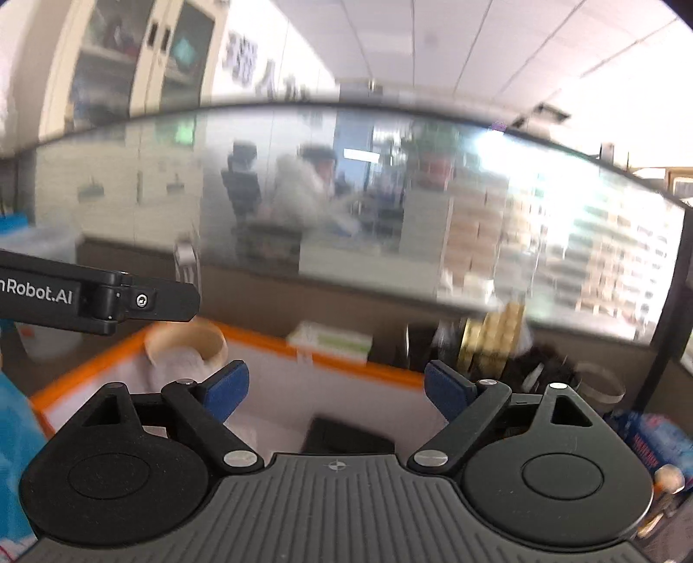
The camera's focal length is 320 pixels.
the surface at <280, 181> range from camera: 37cm
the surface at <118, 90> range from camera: 73cm
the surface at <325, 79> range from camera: 367cm
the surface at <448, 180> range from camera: 32cm
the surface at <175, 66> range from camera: 95cm
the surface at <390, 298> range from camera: 37cm
